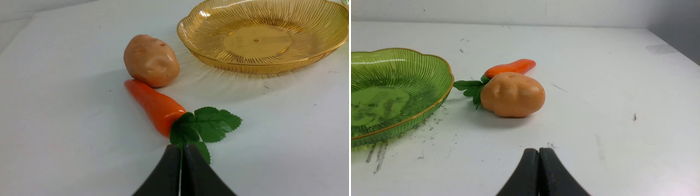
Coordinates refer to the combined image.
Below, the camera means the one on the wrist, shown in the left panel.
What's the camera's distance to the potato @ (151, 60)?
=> 32.5cm
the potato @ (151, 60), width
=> 8.2cm
